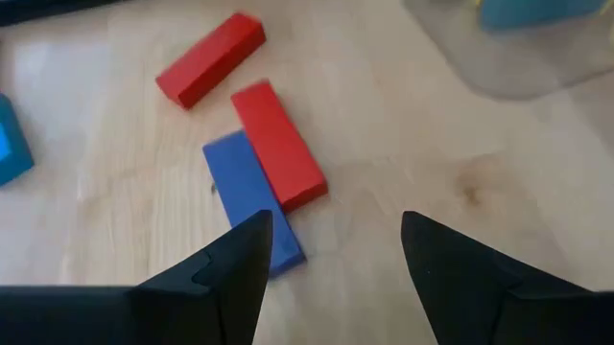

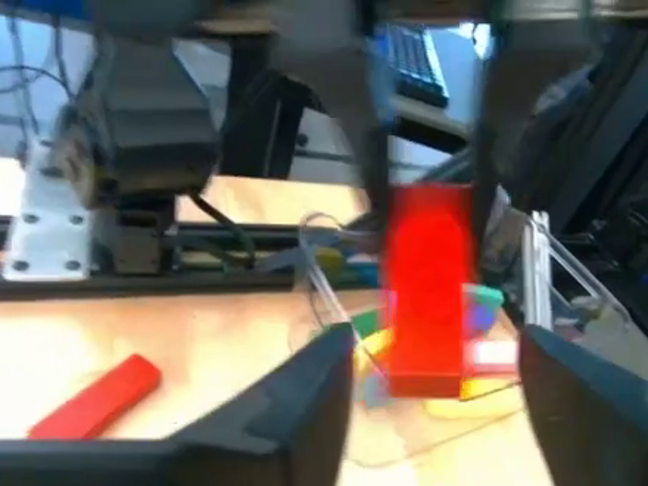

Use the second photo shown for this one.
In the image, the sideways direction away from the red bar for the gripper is right.
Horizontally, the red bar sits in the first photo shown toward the left.
